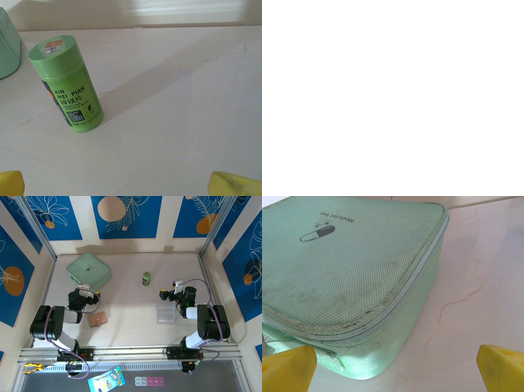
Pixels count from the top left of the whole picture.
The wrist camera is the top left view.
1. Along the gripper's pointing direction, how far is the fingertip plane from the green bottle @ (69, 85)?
0.11 metres in the pointing direction.
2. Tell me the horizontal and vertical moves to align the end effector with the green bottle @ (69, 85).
Move 0.05 metres left and 0.01 metres up to align with the green bottle @ (69, 85).
